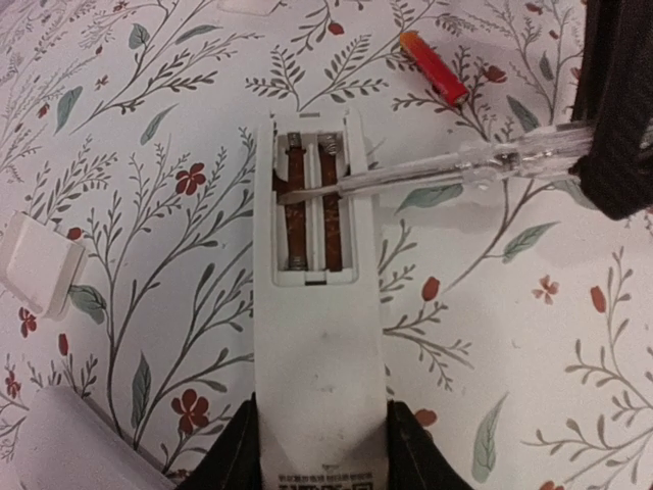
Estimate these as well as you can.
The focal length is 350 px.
1. Range to the point at column 584, row 142? In meters, please. Digits only.
0.065
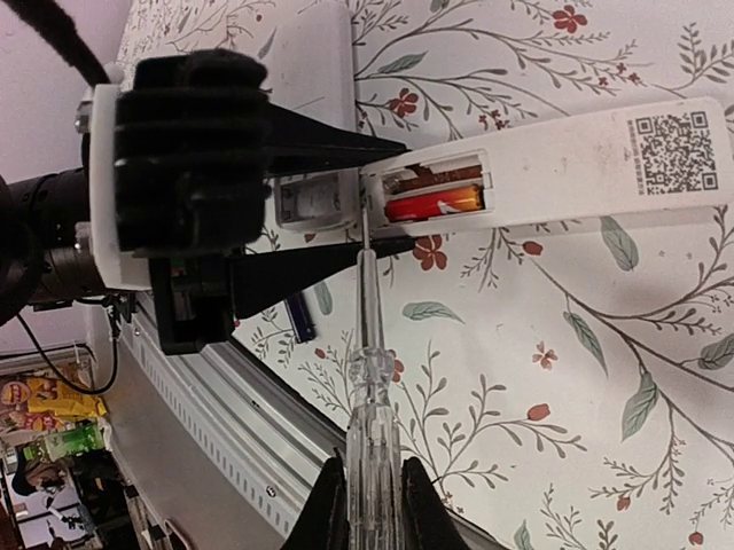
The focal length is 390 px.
2. Range to the point at column 141, row 426? In meters, please. Digits only.
0.480
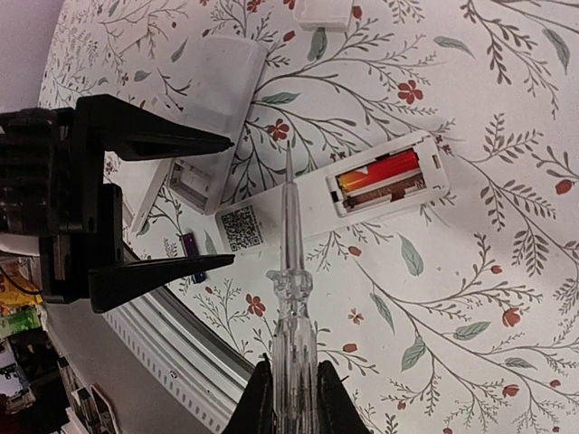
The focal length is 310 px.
3. Range to the point at column 324, row 407? In meters, please. Digits only.
0.065
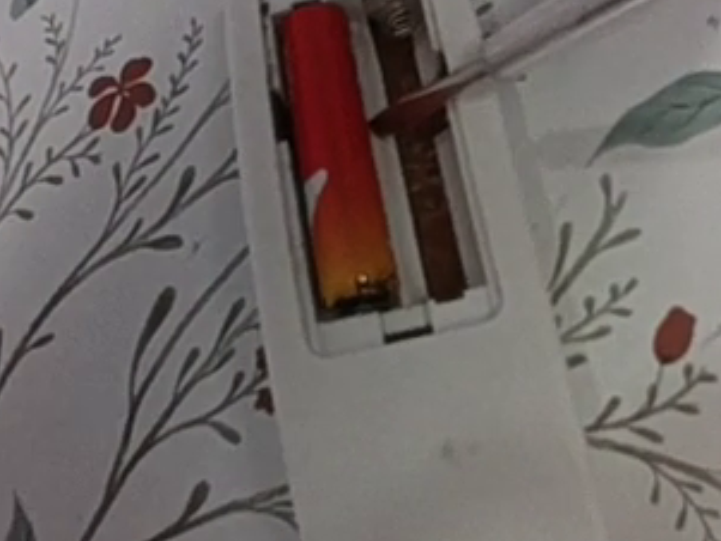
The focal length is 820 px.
4. Range to the point at column 516, row 221? In meters, please. Digits only.
0.098
